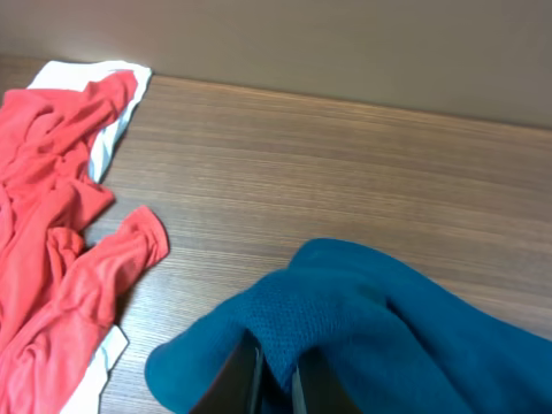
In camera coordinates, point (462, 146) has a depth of 0.482 metres.
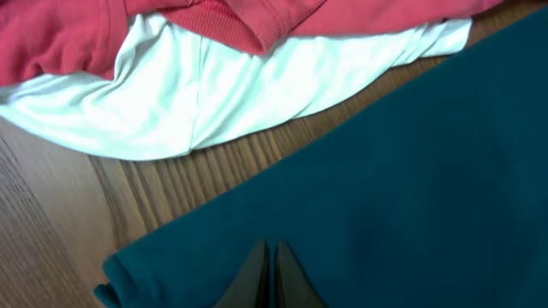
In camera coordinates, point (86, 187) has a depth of 0.173 metres.
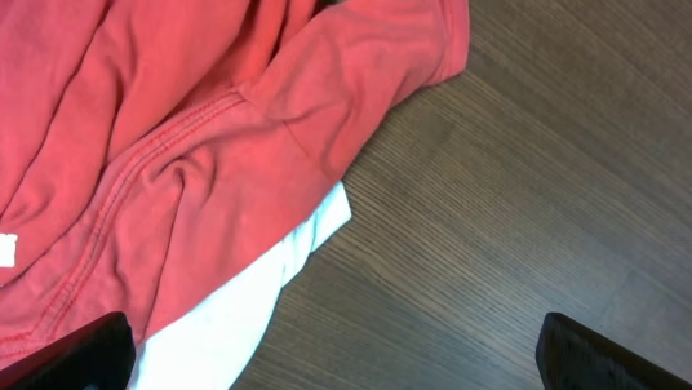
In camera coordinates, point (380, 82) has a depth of 0.204 metres.
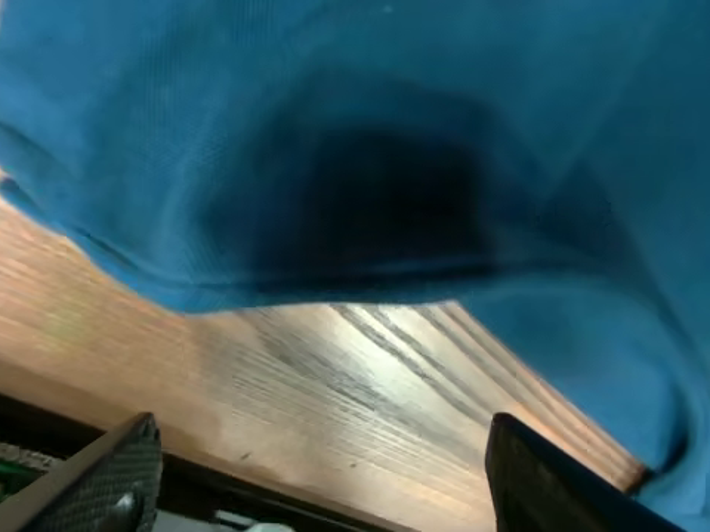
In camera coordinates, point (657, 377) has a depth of 0.226 metres.
